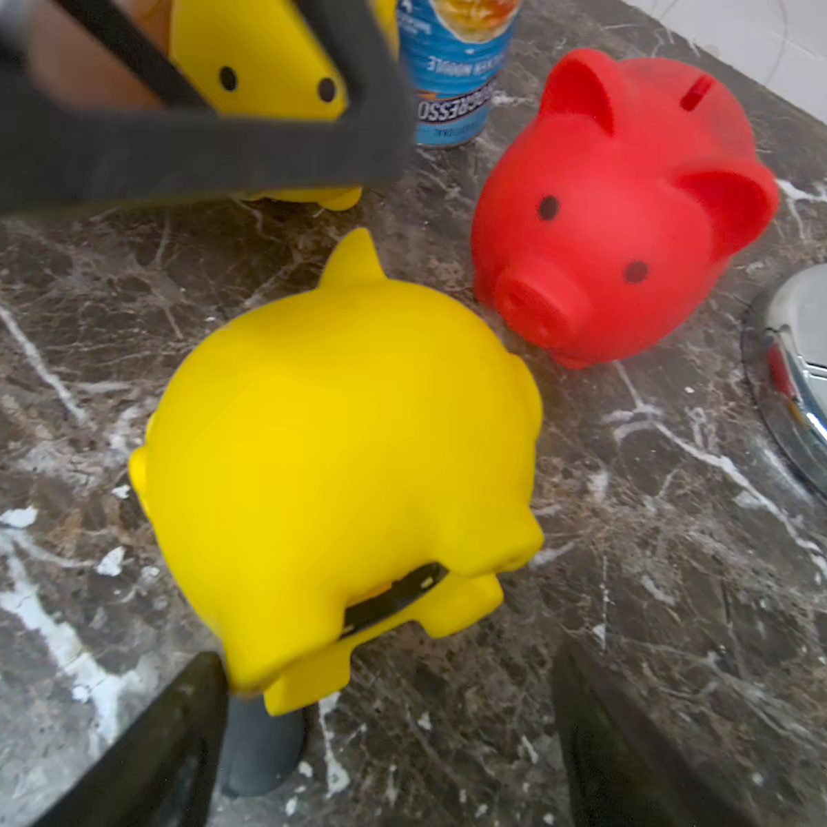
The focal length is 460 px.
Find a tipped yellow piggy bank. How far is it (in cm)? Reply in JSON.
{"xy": [337, 444], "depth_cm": 10.0}
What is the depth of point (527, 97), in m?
0.314
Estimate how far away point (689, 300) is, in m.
0.170
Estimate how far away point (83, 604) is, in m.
0.168
